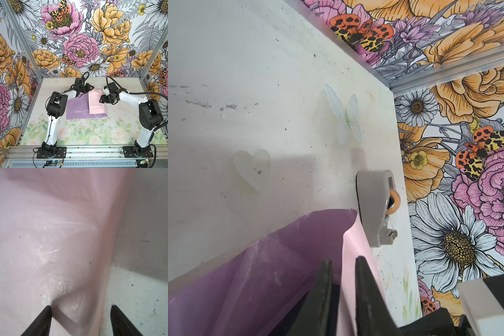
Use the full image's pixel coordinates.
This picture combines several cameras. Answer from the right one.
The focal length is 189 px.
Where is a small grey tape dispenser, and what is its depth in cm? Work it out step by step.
Pixel: (371, 203)
Opposite edges: (374, 170), (384, 244)
Apparent size = √((384 − 374)² + (244 − 170)²) = 75 px
Actual size ≈ 11.5 cm
Distance from the camera = focal length × actual size / apparent size = 189 × 11.5 / 75 = 29.0 cm
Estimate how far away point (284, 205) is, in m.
0.18
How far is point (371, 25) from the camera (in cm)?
34.6
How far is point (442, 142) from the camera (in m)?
0.61
